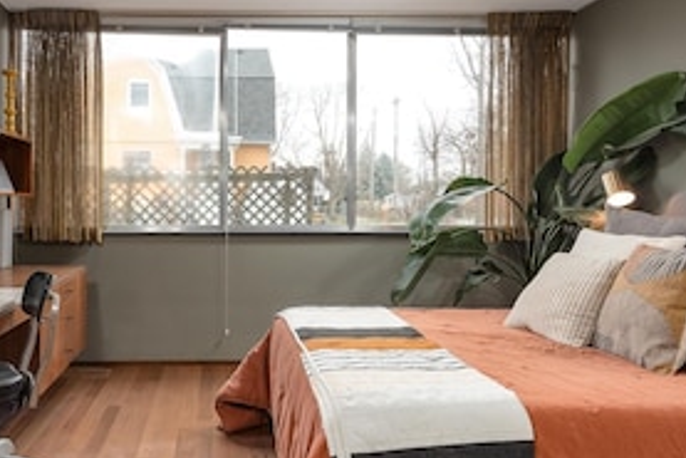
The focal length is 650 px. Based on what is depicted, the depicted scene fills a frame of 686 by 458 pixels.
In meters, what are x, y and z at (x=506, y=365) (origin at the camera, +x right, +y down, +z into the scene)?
(0.51, 0.44, 2.29)

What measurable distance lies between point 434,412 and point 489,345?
0.88 metres

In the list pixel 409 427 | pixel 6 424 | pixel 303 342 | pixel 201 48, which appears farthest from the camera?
pixel 201 48

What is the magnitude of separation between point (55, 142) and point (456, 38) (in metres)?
2.88

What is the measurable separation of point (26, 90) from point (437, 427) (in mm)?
3602

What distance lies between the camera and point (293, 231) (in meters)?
4.52

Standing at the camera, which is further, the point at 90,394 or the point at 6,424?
the point at 90,394

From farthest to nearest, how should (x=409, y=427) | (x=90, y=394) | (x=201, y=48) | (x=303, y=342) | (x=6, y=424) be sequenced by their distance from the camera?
(x=201, y=48), (x=90, y=394), (x=6, y=424), (x=303, y=342), (x=409, y=427)

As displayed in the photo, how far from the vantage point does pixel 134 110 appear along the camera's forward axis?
4332mm

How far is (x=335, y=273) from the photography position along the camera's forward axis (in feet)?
15.0

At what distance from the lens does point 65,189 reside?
4.11 m

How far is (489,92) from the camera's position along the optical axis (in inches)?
183

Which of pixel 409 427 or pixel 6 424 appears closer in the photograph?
pixel 409 427

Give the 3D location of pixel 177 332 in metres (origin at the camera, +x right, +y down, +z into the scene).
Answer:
(-1.17, 0.71, 4.37)

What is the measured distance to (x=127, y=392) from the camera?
3.73 metres

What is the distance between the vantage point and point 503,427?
1.78 metres

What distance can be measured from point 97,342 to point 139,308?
1.23 ft

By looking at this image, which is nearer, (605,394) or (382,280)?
(605,394)

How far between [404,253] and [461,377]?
2673mm

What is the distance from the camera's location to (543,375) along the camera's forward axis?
7.13 feet

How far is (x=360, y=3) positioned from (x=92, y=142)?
1990 millimetres

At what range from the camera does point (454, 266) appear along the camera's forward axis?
188 inches

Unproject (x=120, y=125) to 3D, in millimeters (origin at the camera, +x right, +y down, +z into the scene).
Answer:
(-1575, -729, 4306)
